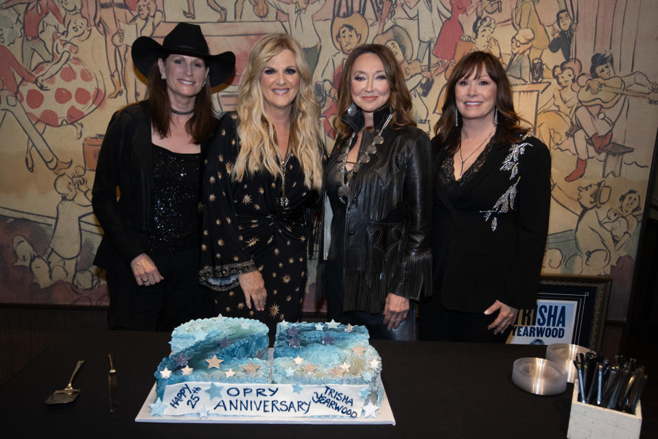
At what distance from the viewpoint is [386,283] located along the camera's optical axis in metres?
2.05

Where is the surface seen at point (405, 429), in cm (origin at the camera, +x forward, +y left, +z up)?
(117, -19, -52)

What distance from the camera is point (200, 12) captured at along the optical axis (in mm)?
2855

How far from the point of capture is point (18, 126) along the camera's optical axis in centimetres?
297

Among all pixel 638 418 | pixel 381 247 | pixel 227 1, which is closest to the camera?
pixel 638 418

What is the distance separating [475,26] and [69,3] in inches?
95.9

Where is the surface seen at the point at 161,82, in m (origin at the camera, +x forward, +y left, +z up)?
(2.35, 0.83, 0.68)

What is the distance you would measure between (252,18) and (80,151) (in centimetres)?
136

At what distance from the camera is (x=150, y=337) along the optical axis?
1.62 m

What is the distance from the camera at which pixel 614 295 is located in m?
3.26

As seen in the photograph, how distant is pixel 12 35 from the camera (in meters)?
2.87

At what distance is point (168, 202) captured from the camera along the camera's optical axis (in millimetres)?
2219

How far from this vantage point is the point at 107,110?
295cm

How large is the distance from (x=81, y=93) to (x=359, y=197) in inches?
78.7

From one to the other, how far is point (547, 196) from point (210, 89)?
1.66 meters

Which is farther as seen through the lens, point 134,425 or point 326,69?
point 326,69

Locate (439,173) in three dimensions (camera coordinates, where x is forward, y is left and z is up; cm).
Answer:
(215, -50, 21)

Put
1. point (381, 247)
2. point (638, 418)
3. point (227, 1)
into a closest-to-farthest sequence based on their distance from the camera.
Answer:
1. point (638, 418)
2. point (381, 247)
3. point (227, 1)

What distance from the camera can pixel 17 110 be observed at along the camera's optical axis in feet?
9.69

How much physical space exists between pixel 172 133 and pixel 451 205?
1.35m

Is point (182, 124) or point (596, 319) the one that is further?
point (596, 319)

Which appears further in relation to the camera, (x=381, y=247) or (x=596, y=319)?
(x=596, y=319)

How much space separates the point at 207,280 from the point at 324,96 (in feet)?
4.69
